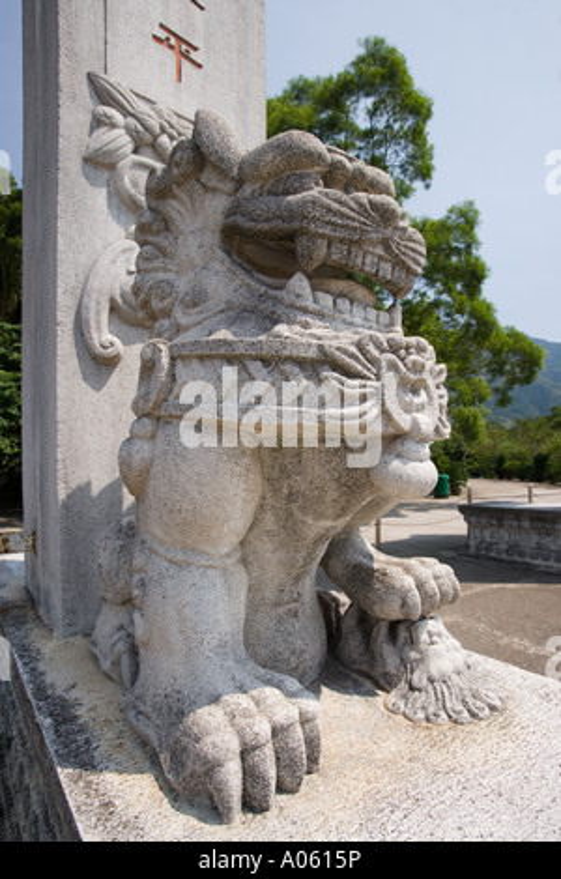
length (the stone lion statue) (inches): 43.3
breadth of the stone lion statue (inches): 20.4
